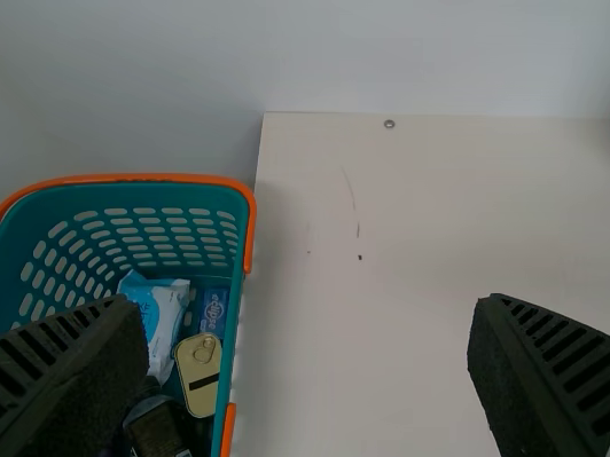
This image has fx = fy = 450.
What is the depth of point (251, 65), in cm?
54.2
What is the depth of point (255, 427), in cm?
42.0
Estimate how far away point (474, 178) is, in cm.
55.7
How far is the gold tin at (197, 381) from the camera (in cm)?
54.3
